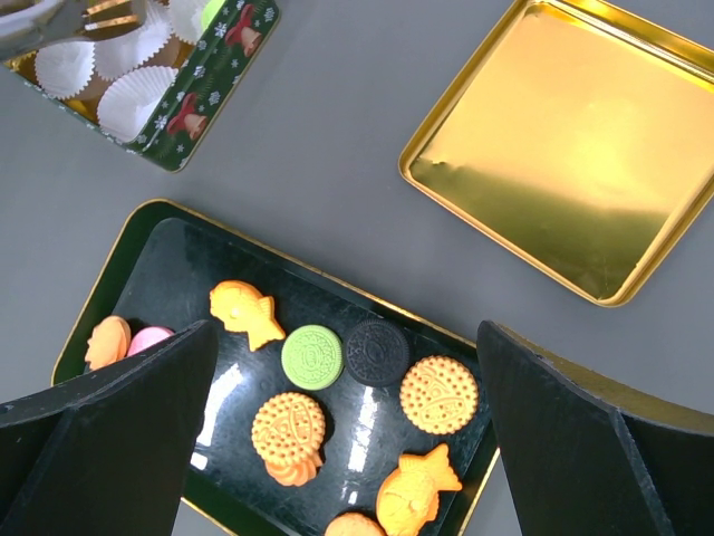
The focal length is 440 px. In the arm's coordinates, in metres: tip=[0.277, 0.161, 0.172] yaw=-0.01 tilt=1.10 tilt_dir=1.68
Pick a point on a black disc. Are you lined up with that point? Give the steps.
Black disc: at (375, 348)
Where the gripper would land, going straight down: (398, 348)
Gap right in the picture ~ -0.016 m
Gap up in the picture ~ 0.001 m
Picture right, in the arm's axes = (cos(yaw), sin(yaw)) = (cos(-0.01), sin(-0.01)) = (1.000, -0.010)
Picture up, in the arm's axes = (-sin(yaw), cos(yaw)) = (0.010, 1.000)
Move = gap right * picture right + gap up * picture up = -0.016 * (1.000, -0.010) + 0.001 * (0.010, 1.000) = (-0.016, 0.001) m
Target = tip + move = (0.277, 0.161) + (-0.016, 0.001) = (0.261, 0.162) m
Distance to move = sqrt((-0.016)**2 + 0.001**2) = 0.016 m
Lined up (within 0.02 m)? 0.016 < 0.02, so yes
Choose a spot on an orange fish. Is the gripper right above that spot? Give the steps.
Orange fish: at (239, 304)
Where the gripper would land, going straight down: (398, 348)
Gap right in the picture ~ -0.112 m
Gap up in the picture ~ 0.032 m
Picture right, in the arm's axes = (cos(yaw), sin(yaw)) = (cos(-0.01), sin(-0.01)) = (1.000, -0.010)
Picture up, in the arm's axes = (-sin(yaw), cos(yaw)) = (0.010, 1.000)
Move = gap right * picture right + gap up * picture up = -0.112 * (1.000, -0.010) + 0.032 * (0.010, 1.000) = (-0.112, 0.033) m
Target = tip + move = (0.277, 0.161) + (-0.112, 0.033) = (0.165, 0.194) m
Distance to move = sqrt((-0.112)**2 + 0.033**2) = 0.117 m
Lined up (within 0.02 m)? 0.117 >= 0.02, so no
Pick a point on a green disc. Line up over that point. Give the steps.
Green disc: at (310, 348)
Where the gripper would land, going straight down: (398, 348)
Gap right in the picture ~ -0.062 m
Gap up in the picture ~ 0.000 m
Picture right, in the arm's axes = (cos(yaw), sin(yaw)) = (cos(-0.01), sin(-0.01)) = (1.000, -0.010)
Picture up, in the arm's axes = (-sin(yaw), cos(yaw)) = (0.010, 1.000)
Move = gap right * picture right + gap up * picture up = -0.062 * (1.000, -0.010) + 0.000 * (0.010, 1.000) = (-0.062, 0.001) m
Target = tip + move = (0.277, 0.161) + (-0.062, 0.001) = (0.215, 0.162) m
Distance to move = sqrt((-0.062)**2 + 0.001**2) = 0.062 m
Already lined up (within 0.02 m)? 0.062 >= 0.02, so no
